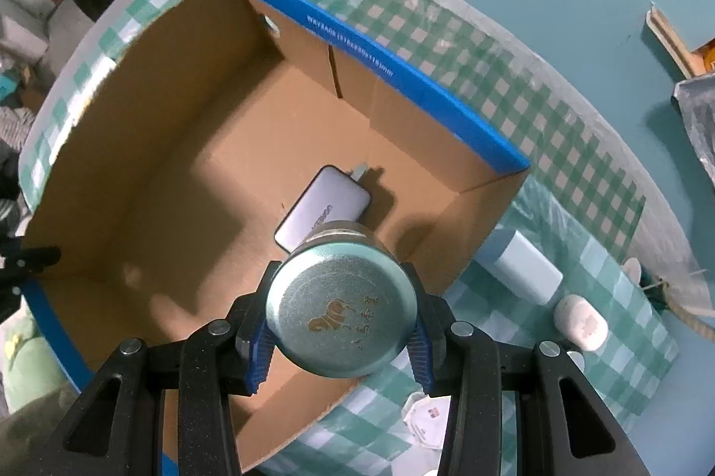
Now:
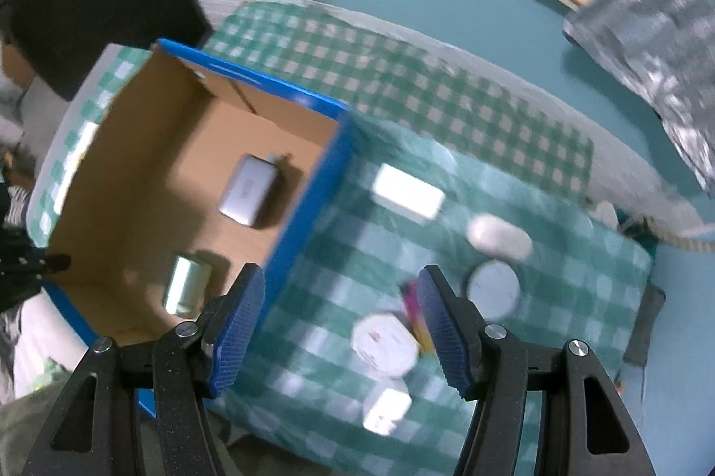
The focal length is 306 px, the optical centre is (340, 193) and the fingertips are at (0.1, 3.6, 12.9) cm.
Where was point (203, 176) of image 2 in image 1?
[249, 168]
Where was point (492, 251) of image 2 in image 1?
[573, 337]
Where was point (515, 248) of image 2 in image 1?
[593, 337]
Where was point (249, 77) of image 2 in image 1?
[367, 53]
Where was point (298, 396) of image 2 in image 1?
[323, 448]
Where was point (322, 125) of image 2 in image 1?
[456, 156]
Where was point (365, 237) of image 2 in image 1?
[451, 298]
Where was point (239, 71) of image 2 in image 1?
[351, 39]
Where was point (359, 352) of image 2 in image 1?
[410, 424]
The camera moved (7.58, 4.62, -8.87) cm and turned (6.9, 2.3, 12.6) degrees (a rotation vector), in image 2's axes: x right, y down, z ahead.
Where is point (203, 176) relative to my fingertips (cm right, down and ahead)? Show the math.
Match in image 1: (249, 168)
Lens distortion: small
Without the rotation = (249, 168) rotated by (-6.9, -2.3, -12.6) degrees = (236, 227)
Shift in y = 227 - 176 = 51 px
Pixels from centre = 227 - 193 = 34 px
Depth = (focal length · move down - pixels from centre · move ahead) / shift = (306 · 4.62 - 34 · (-8.87)) / 51 = (1413.72 - (-301.58)) / 51 = 1715.3 / 51 = 33.6 cm
Right of the camera ≈ -16.2 cm
Down from the camera ≈ -2.0 cm
From the fingertips = (right, down, depth) - fingertips = (-16.2, -2.0, 33.6) - (0.1, 3.6, 12.9) = (-16.3, -5.6, 20.7) cm
Would the fingertips close on that exact spot? no
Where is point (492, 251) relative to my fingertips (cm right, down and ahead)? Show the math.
Match in image 1: (573, 337)
Lens distortion: too large to triangulate
Estimated depth ≈ 27.5 cm
Right of the camera ≈ 15.2 cm
Down from the camera ≈ 5.8 cm
From the fingertips = (right, down, depth) - fingertips = (15.2, 5.8, 27.5) - (0.1, 3.6, 12.9) = (15.1, 2.2, 14.6) cm
Would the fingertips close on that exact spot? no
